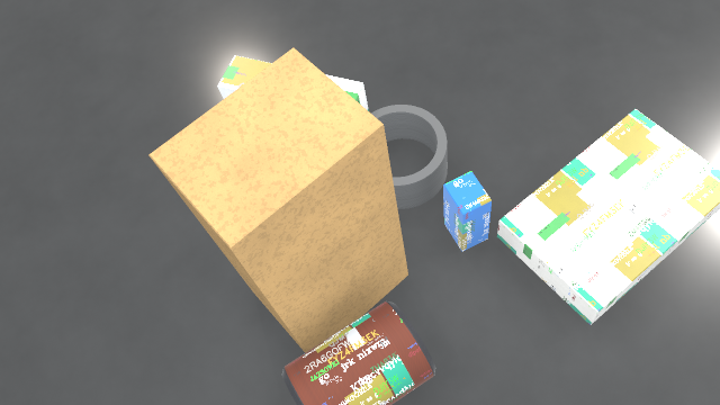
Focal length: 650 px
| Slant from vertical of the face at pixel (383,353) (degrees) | 76 |
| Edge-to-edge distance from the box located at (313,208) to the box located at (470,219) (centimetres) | 5.6 |
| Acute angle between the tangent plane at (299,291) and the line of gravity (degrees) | 0 |
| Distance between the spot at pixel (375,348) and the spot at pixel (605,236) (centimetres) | 23.0 |
